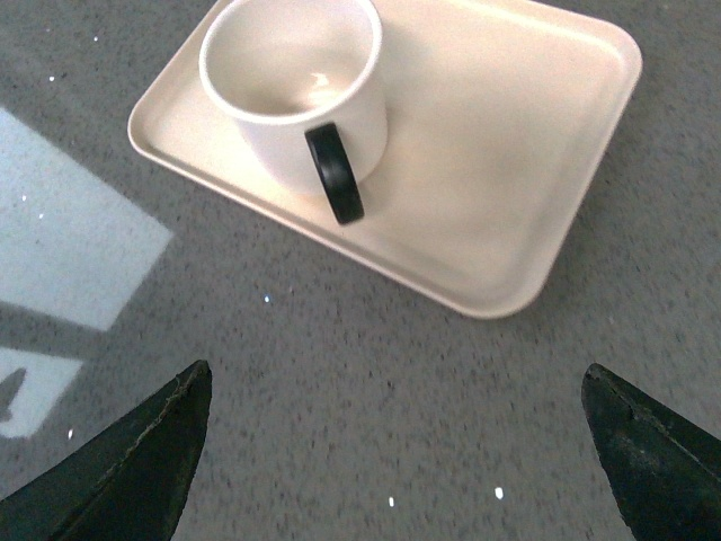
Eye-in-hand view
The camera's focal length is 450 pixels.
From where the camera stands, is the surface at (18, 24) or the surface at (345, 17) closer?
surface at (345, 17)
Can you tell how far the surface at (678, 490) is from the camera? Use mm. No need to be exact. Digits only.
73
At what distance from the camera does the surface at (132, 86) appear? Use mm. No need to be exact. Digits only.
355
